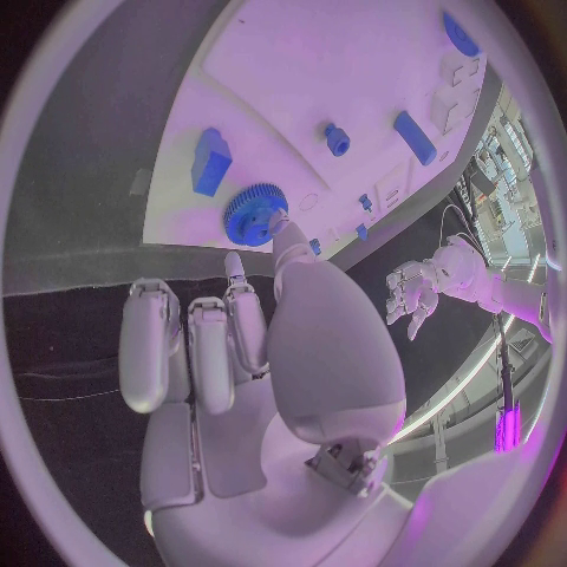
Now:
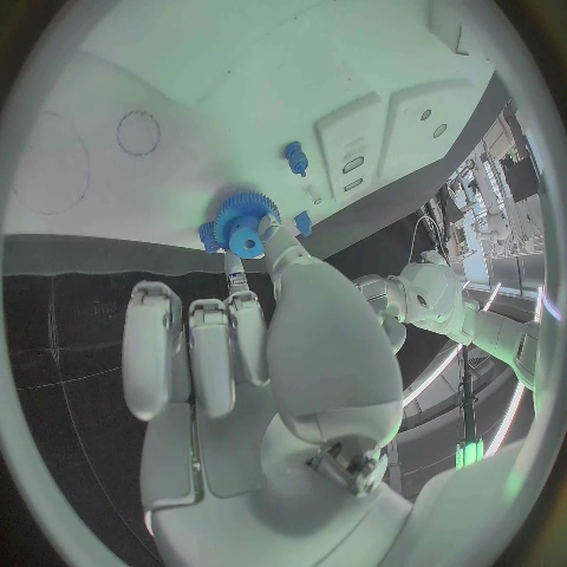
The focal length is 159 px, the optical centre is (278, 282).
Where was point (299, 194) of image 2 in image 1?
[361, 215]
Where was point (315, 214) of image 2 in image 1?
[368, 223]
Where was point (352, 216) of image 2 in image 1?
[392, 219]
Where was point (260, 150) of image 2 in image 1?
[350, 201]
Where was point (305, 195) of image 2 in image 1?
[364, 215]
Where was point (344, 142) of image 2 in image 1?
[387, 187]
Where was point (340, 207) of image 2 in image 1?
[384, 215]
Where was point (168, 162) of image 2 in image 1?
[313, 211]
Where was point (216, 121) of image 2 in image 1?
[338, 193]
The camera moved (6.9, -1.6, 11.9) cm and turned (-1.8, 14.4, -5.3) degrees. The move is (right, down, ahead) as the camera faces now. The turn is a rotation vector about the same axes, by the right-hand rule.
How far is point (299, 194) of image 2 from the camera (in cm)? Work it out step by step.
Same point in image 1: (361, 215)
Lens distortion: too large to triangulate
Depth by eye ~ 16.6 cm
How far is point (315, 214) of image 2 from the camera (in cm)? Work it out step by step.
Same point in image 1: (368, 223)
Lens distortion: too large to triangulate
Depth by eye ~ 22.6 cm
